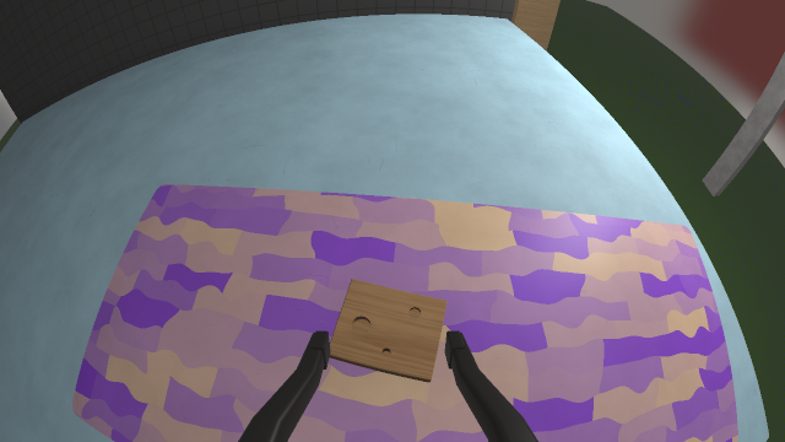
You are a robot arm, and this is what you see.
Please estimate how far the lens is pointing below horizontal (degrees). 54 degrees
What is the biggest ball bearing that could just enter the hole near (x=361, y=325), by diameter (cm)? 1.2 cm
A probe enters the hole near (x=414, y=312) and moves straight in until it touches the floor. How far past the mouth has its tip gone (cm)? 0.3 cm
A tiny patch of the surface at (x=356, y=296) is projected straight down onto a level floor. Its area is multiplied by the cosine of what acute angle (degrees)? 0 degrees
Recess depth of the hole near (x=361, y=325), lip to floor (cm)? 0.6 cm
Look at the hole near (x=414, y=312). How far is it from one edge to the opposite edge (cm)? 0.7 cm
